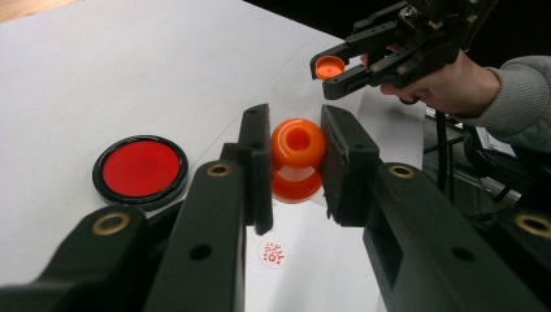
- Relative to the camera, where is the orange knob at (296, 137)? Axes are x right, y down, z forward; units are metres.
= [0.007, -0.007, 0.098]
- pos of the red disc relative to cam, x right, y down, z forward, in metres
= [-0.105, 0.007, 0.221]
